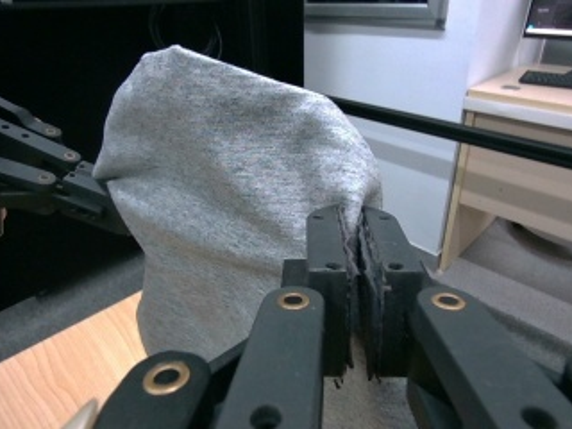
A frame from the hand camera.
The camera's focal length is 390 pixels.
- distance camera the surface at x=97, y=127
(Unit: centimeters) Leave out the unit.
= 136.5
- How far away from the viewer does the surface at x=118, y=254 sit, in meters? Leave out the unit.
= 1.713
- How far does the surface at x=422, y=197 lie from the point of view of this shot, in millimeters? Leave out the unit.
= 1461
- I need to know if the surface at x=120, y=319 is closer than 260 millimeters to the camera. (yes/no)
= No
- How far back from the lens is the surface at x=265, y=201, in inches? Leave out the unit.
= 5.7
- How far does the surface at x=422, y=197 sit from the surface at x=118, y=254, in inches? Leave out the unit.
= 50.6
